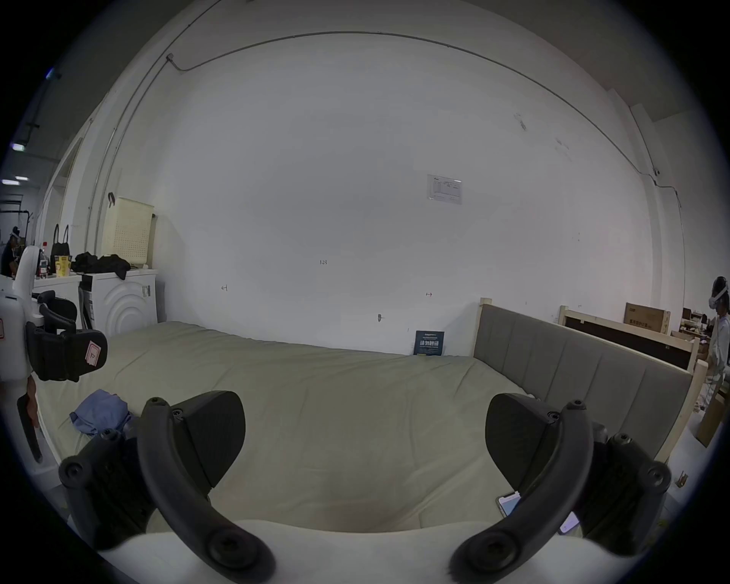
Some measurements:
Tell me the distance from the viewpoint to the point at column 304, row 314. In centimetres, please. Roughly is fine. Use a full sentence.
Along the camera's viewing axis, the point at column 304, row 314 is 120 cm out.

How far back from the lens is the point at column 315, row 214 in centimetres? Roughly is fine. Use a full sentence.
The image puts the point at column 315, row 214 at a depth of 115 cm.

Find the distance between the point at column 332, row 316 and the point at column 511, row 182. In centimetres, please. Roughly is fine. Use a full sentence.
A straight line from the point at column 332, row 316 to the point at column 511, row 182 would be 149 cm long.

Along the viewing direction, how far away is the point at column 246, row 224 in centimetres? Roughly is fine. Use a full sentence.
Along the camera's viewing axis, the point at column 246, row 224 is 115 cm out.

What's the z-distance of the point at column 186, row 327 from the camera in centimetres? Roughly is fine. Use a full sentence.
The camera sees the point at column 186, row 327 at a depth of 103 cm.

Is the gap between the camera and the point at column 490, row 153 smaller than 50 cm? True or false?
false

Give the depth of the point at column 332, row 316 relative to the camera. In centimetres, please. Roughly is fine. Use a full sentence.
The camera is separated from the point at column 332, row 316 by 121 cm.

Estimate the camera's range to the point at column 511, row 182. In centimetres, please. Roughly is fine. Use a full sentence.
Along the camera's viewing axis, the point at column 511, row 182 is 114 cm out.

